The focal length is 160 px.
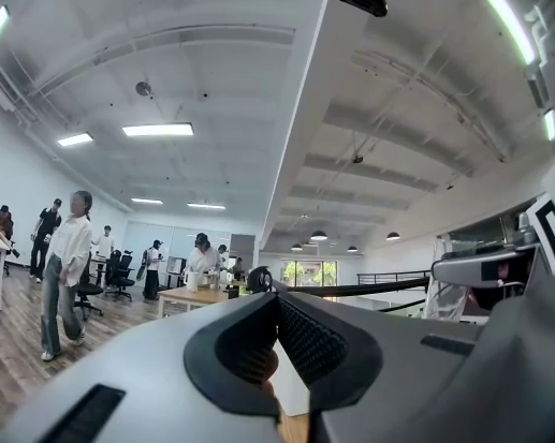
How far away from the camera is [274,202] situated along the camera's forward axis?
2.495 m

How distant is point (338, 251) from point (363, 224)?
1637 mm

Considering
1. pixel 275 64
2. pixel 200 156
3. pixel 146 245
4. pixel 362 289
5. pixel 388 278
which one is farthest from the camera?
pixel 388 278

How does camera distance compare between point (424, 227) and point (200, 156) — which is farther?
point (424, 227)

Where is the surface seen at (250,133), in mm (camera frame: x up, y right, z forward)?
(1785, -544, 3011)

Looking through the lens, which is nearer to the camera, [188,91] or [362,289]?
[362,289]

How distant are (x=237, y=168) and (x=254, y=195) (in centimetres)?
155.3

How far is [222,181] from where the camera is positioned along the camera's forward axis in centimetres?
478.4

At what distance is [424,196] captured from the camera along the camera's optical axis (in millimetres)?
4935

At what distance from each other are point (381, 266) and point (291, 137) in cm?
722.9

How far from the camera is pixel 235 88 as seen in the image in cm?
205.8

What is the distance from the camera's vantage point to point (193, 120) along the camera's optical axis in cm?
262.7

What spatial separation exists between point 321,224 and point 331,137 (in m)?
4.288

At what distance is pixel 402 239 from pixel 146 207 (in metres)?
10.191

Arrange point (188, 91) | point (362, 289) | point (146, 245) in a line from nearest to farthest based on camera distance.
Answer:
point (362, 289)
point (188, 91)
point (146, 245)

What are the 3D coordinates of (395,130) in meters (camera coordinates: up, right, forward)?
(1.795, 2.358, 2.544)

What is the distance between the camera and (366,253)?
6817mm

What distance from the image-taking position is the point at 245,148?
343.1cm

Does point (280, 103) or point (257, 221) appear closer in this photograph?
point (280, 103)

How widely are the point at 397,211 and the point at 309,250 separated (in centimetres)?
418.4

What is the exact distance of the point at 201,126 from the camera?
2766 millimetres

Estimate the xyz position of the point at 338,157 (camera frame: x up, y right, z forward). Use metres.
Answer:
(1.554, 1.485, 3.630)

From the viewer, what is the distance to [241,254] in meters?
5.612
